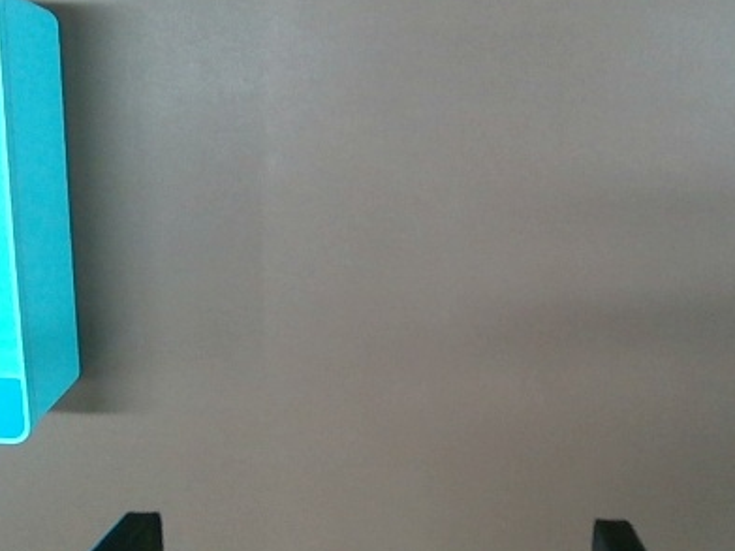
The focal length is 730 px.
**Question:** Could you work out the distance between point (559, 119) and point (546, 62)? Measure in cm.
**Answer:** About 4.4 cm

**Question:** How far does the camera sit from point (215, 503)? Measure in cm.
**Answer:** About 65.4 cm

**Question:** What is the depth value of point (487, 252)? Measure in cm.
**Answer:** About 58.7 cm

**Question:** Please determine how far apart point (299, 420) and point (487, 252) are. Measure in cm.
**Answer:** About 21.5 cm

